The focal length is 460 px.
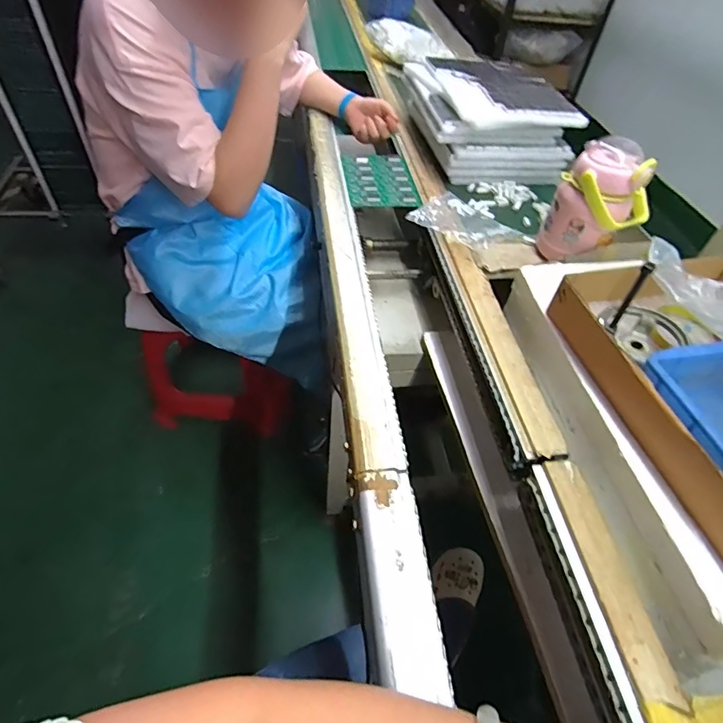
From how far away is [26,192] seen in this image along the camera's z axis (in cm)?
224.0

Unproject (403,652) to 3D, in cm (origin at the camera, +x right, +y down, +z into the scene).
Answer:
(3.1, 21.9, 34.4)

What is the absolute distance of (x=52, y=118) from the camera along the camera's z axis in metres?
1.578

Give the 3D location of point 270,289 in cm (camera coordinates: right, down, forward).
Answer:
(-17.6, -13.9, 89.0)

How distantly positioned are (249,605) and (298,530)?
210 millimetres

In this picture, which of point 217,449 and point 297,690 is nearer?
point 297,690

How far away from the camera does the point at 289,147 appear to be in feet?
3.632

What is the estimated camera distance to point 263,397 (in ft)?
4.274

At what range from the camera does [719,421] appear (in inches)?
18.59

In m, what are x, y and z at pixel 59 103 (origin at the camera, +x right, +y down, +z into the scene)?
(-1.027, -0.877, 1.557)

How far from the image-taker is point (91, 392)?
4.424 ft

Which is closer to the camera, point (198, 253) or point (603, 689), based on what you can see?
point (603, 689)

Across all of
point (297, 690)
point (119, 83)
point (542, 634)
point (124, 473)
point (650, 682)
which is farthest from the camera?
point (124, 473)

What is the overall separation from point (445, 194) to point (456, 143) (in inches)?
3.63

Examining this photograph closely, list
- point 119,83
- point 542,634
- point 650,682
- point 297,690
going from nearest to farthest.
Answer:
point 297,690 → point 650,682 → point 542,634 → point 119,83

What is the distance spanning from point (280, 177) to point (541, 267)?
75.9cm

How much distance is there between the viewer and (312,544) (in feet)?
4.071

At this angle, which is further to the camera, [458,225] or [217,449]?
[217,449]

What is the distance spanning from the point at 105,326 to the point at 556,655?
56.54 inches

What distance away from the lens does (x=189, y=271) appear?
0.894 metres

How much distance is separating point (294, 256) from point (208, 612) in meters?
0.876

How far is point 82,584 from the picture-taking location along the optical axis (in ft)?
3.726

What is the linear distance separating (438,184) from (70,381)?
47.07 inches
